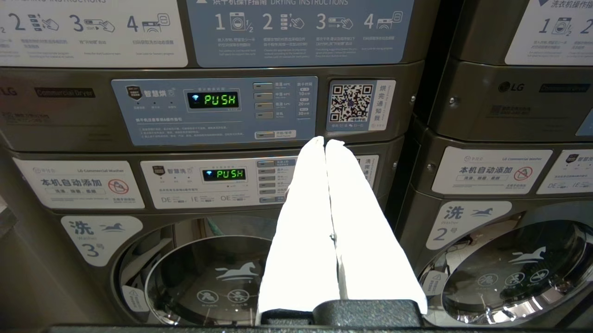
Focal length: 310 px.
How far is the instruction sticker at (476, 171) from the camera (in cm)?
58.9
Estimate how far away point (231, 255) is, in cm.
68.0
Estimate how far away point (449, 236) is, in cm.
67.2
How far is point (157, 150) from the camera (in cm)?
47.6
